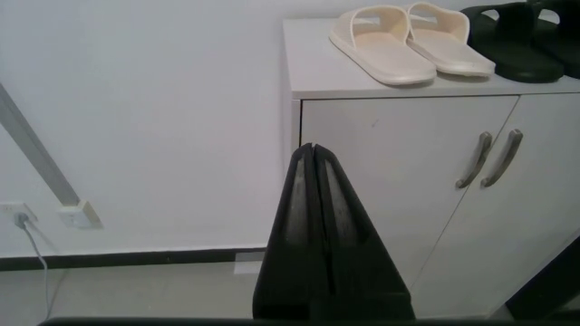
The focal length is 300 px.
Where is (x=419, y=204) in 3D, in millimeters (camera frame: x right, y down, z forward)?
(167, 48, 374)

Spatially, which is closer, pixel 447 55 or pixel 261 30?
pixel 447 55

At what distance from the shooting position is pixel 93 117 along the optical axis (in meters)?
0.521

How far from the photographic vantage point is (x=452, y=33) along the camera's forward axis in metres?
0.335

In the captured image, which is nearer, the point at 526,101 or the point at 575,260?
the point at 526,101

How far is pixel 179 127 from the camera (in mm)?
545

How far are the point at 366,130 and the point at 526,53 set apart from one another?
187 millimetres

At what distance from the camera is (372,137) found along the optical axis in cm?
30.0

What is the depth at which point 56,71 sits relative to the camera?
470 mm

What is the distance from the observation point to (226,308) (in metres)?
0.730

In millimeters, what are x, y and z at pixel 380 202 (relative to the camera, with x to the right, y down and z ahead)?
(114, 45, 365)

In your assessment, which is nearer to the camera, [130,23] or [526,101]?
[526,101]

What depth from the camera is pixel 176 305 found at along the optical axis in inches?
28.80

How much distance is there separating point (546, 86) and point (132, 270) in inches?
35.84

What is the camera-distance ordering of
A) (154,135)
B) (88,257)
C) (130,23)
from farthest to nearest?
1. (88,257)
2. (154,135)
3. (130,23)

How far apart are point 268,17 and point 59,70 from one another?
0.346m

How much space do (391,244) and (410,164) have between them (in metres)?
0.153

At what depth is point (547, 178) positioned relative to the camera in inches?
14.35

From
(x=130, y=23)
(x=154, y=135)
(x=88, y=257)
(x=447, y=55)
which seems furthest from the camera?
(x=88, y=257)

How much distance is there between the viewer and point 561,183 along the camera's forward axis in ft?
1.219

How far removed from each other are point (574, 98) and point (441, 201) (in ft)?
0.551

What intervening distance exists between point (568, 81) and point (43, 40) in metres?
0.675

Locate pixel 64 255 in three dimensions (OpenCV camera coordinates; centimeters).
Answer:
(-57.4, 23.1, 74.9)
